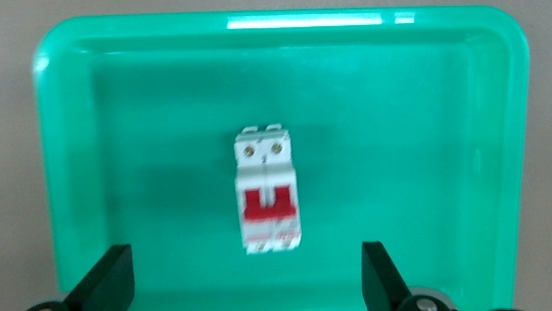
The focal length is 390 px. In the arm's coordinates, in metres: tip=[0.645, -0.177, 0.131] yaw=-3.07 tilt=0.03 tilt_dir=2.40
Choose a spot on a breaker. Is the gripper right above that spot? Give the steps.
Breaker: at (266, 181)
Spot straight below the gripper: (251, 190)
Gap right in the image ≈ 0.009 m
Gap up in the image ≈ 0.005 m
Image right, in the arm's axes = (cos(yaw), sin(yaw)) = (cos(-3.07), sin(-3.07)) = (-0.997, -0.072)
Image up, in the arm's axes = (-sin(yaw), cos(yaw)) = (0.072, -0.997)
Move = gap right * image right + gap up * image up = 0.009 * (-0.997, -0.072) + 0.005 * (0.072, -0.997) = (-0.009, -0.006) m
Goal = tip + move = (0.645, -0.177) + (-0.009, -0.006) = (0.636, -0.183) m
Length of the move = sqrt((-0.009)^2 + (-0.006)^2) = 0.011 m
Lined up (within 0.02 m)? 0.011 < 0.02, so yes
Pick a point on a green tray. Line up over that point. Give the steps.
Green tray: at (398, 102)
Spot straight below the gripper: (251, 190)
Gap right in the image ≈ 0.110 m
Gap up in the image ≈ 0.045 m
Image right, in the arm's axes = (cos(yaw), sin(yaw)) = (cos(-3.07), sin(-3.07)) = (-0.997, -0.072)
Image up, in the arm's axes = (-sin(yaw), cos(yaw)) = (0.072, -0.997)
Move = gap right * image right + gap up * image up = 0.110 * (-0.997, -0.072) + 0.045 * (0.072, -0.997) = (-0.106, -0.053) m
Goal = tip + move = (0.645, -0.177) + (-0.106, -0.053) = (0.539, -0.230) m
Length of the move = sqrt((-0.106)^2 + (-0.053)^2) = 0.119 m
Lined up to begin with (within 0.02 m)? 0.119 >= 0.02, so no
